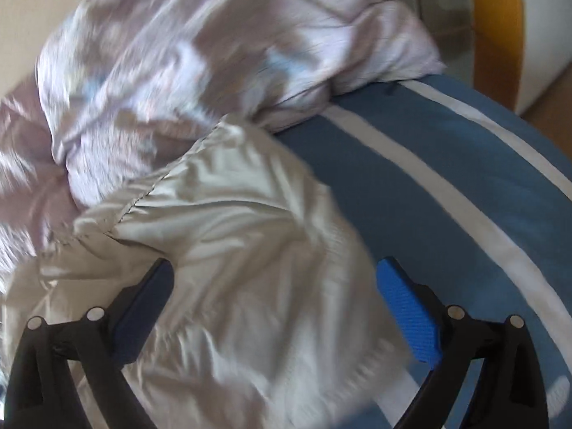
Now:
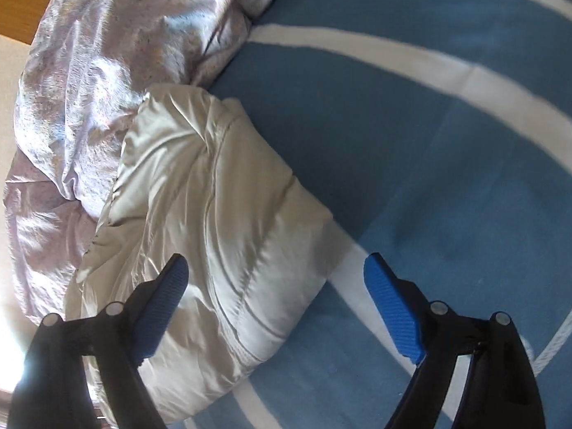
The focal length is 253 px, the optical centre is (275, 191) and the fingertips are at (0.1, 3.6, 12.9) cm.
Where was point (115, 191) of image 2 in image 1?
[138, 206]
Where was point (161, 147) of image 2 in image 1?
[240, 205]
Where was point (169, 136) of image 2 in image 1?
[255, 199]
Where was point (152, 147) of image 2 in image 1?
[226, 197]
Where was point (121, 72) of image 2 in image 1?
[201, 75]
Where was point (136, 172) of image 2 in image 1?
[187, 209]
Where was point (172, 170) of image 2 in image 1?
[256, 238]
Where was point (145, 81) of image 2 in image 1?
[215, 99]
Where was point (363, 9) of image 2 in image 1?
[446, 151]
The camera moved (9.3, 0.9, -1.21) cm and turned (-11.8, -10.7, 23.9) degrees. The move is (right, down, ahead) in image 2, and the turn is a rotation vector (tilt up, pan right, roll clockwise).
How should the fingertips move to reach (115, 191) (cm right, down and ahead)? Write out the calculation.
Same point in image 1: (138, 206)
Lens distortion: too large to triangulate
Estimated depth ≈ 20.8 cm
Right of the camera ≈ -15.4 cm
Down from the camera ≈ 0.0 cm
From the fingertips = (right, down, depth) - fingertips = (-15.4, 0.0, 20.8) - (0.1, 3.6, 12.9) = (-15.5, -3.6, 7.9) cm
Would closing now pinch that exact spot? no
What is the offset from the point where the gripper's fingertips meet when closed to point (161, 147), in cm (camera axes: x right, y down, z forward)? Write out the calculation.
Same point in image 1: (240, 205)
Lens distortion: too large to triangulate
Estimated depth ≈ 17.3 cm
Right of the camera ≈ -8.5 cm
Down from the camera ≈ -3.3 cm
From the fingertips = (right, down, depth) - fingertips = (-8.5, -3.3, 17.3) - (0.1, 3.6, 12.9) = (-8.6, -6.9, 4.4) cm
Would closing now pinch that exact spot? no
